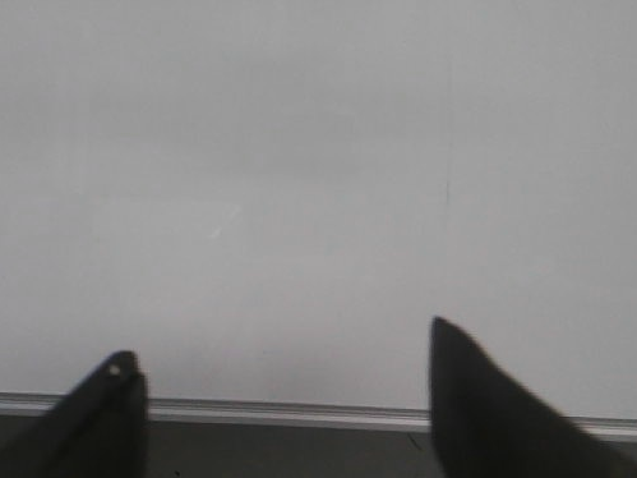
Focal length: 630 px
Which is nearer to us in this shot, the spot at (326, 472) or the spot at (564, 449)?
the spot at (564, 449)
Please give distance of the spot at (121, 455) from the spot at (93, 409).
approximately 1.4 cm
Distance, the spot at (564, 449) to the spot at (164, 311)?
approximately 29.6 cm
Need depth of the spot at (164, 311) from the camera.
approximately 35.1 cm
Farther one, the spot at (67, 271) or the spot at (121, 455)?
the spot at (67, 271)
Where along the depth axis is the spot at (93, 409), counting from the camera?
approximately 8.9 cm
